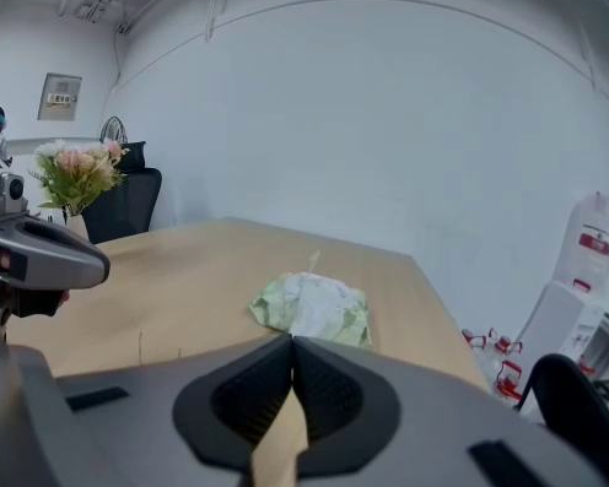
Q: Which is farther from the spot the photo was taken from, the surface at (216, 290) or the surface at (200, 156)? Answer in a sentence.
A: Checking the surface at (216, 290) against the surface at (200, 156), the farther from the camera turns out to be the surface at (200, 156).
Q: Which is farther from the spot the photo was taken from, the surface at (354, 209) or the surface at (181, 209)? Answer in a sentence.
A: Checking the surface at (354, 209) against the surface at (181, 209), the farther from the camera turns out to be the surface at (181, 209).
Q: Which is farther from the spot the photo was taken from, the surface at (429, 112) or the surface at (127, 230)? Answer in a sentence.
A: Checking the surface at (429, 112) against the surface at (127, 230), the farther from the camera turns out to be the surface at (127, 230).
